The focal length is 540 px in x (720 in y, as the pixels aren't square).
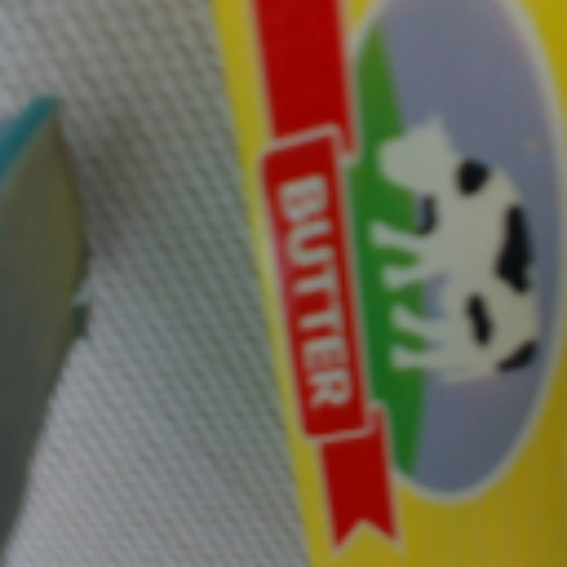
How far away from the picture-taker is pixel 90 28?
0.068 metres

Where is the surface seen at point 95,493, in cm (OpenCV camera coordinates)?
(-3.1, 2.5, 9.0)

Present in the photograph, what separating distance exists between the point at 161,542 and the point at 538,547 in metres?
0.058

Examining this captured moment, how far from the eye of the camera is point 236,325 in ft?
0.260

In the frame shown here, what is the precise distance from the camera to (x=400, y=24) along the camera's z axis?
4.9 cm

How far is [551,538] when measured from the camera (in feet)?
0.210

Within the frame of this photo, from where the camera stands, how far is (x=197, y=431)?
0.279 ft

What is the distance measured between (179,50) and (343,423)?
0.040 m

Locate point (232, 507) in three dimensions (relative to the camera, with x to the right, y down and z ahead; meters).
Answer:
(-0.008, 0.027, 0.089)

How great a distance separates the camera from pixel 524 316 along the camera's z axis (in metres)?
0.057

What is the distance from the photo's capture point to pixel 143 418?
3.35 inches

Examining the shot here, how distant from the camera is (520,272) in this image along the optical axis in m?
0.055

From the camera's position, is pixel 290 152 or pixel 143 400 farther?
pixel 143 400

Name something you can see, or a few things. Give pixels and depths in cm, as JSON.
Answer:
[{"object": "yellow butter packet", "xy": [423, 290], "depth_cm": 5.6}, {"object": "woven mat", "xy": [157, 334], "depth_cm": 8.0}]

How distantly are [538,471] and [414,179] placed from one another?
0.030m

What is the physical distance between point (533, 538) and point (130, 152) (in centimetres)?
6.2

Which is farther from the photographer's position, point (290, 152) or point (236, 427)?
point (236, 427)
